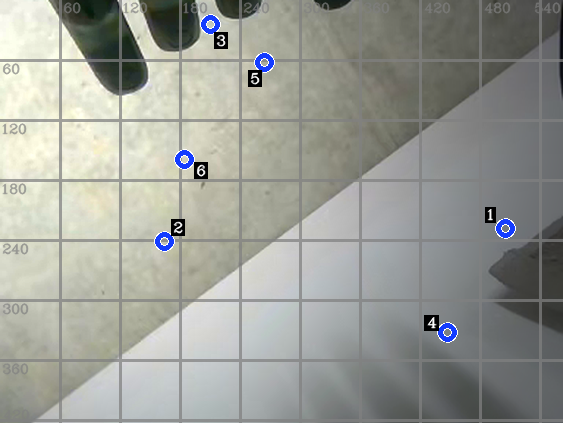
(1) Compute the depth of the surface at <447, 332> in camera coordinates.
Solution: About 28.5 cm.
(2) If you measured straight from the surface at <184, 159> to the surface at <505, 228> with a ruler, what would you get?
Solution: I'd say 39.8 cm.
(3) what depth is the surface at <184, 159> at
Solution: I'd say 65.0 cm.
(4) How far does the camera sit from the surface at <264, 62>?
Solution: Maybe 65.3 cm.
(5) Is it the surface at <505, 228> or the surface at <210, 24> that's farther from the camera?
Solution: The surface at <210, 24>, it's more distant.
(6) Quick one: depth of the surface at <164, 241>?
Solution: Approximately 65.7 cm.
